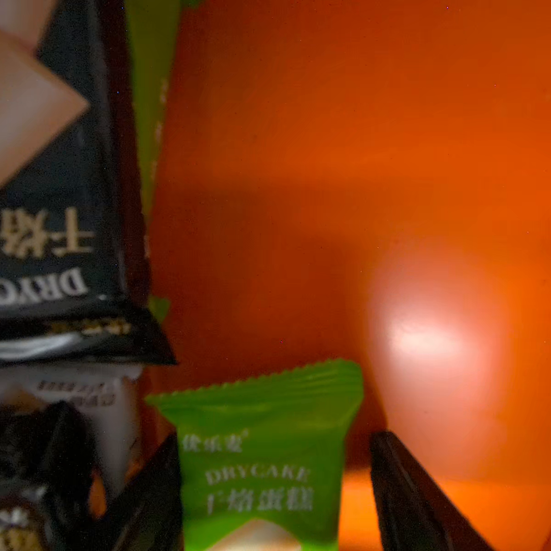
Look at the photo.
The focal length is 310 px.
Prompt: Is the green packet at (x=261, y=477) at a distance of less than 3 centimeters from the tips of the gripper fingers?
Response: Yep

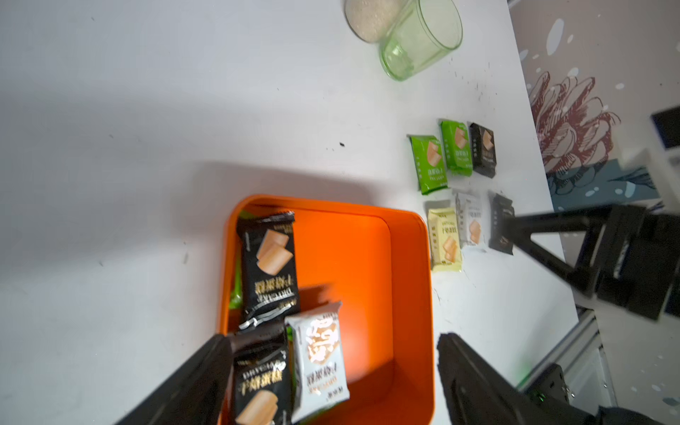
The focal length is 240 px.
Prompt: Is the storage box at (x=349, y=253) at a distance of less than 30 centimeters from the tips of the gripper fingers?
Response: Yep

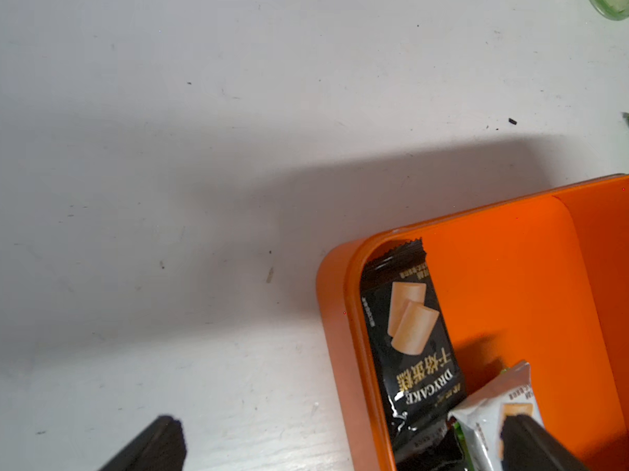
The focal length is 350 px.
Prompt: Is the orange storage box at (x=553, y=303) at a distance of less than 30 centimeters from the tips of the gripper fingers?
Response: Yep

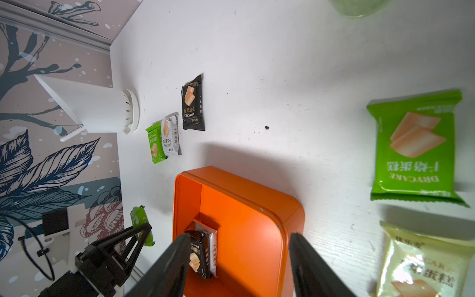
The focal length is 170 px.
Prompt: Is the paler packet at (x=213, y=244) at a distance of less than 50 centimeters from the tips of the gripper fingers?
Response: Yep

